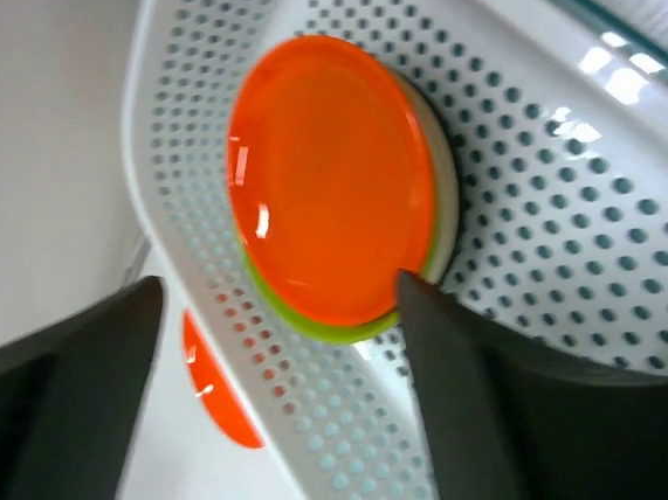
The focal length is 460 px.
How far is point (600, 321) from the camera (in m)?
0.198
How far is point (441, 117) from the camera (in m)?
0.235
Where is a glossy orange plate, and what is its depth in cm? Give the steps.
Pixel: (331, 175)
Edges: (325, 38), (335, 325)
Size in pixels = sqrt((335 - 325)^2 + (325 - 38)^2) = 287 px
Actual size: about 14.2 cm
Distance from the camera = focal length * actual size / size in pixels = 460 * 14.2 / 287 = 22.8 cm
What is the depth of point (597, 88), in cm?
11.8
